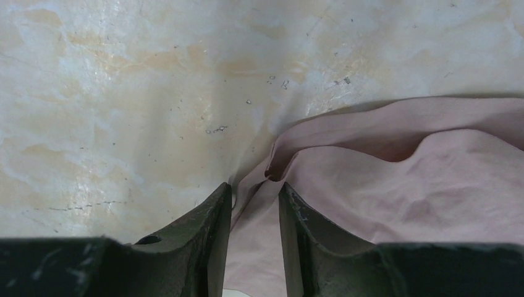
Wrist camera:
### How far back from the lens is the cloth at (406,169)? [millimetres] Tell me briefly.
Roughly 139 mm.

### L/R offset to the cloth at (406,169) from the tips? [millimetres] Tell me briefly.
Approximately 80 mm to the right.

